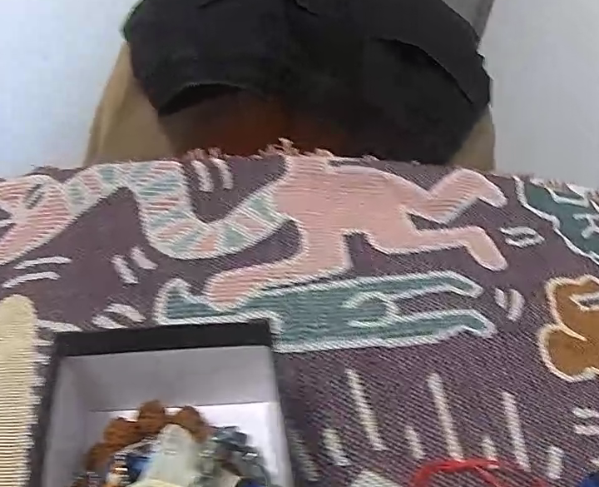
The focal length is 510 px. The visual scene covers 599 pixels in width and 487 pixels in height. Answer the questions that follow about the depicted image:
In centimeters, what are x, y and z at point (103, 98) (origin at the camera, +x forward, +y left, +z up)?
(58.1, 24.6, 18.3)

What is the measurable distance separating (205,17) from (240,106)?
12.0cm

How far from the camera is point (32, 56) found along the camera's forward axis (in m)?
1.405

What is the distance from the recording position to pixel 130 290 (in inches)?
12.86

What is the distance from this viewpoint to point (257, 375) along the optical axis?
237 millimetres

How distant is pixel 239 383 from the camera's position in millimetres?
238

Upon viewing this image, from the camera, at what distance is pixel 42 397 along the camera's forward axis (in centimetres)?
19.2

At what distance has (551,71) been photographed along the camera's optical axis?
4.202 feet

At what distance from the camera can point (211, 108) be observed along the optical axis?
0.561m

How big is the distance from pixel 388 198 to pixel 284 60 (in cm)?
25.2

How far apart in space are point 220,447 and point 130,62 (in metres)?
0.485

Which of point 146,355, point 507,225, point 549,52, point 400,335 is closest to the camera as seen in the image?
point 146,355

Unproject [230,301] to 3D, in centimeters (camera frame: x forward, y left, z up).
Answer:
(32.4, 4.4, -3.6)

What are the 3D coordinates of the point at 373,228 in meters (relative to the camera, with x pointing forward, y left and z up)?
(0.408, -0.059, 0.012)

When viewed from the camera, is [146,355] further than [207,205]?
No

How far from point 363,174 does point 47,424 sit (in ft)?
1.081

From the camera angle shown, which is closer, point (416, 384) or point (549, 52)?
point (416, 384)

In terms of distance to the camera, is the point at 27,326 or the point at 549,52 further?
the point at 549,52

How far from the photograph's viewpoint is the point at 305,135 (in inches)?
24.46

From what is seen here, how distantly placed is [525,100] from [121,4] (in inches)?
49.75

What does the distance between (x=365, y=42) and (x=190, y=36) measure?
0.697 ft

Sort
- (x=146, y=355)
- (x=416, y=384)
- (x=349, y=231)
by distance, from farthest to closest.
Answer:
(x=349, y=231) → (x=416, y=384) → (x=146, y=355)

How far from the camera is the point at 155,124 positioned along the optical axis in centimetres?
55.2
